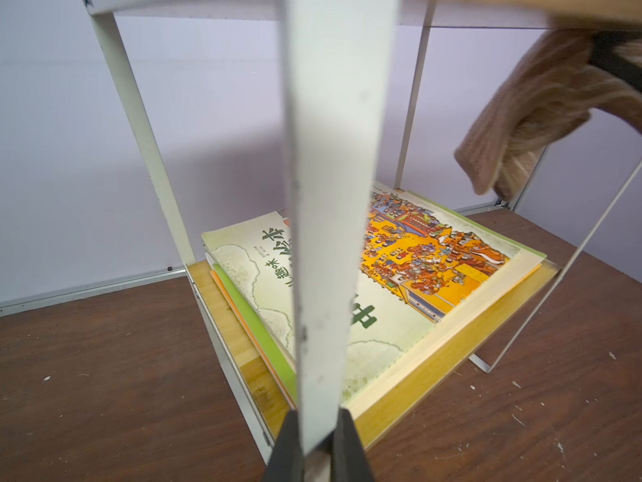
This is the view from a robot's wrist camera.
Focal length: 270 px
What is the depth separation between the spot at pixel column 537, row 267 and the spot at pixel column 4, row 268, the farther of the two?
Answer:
approximately 15.6 centimeters
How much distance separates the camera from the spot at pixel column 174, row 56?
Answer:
approximately 34.4 centimeters
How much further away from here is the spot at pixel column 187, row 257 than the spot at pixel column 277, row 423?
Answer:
approximately 10.0 centimeters
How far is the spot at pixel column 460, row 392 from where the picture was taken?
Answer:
approximately 32.4 centimeters
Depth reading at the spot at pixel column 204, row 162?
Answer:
approximately 41.8 centimeters
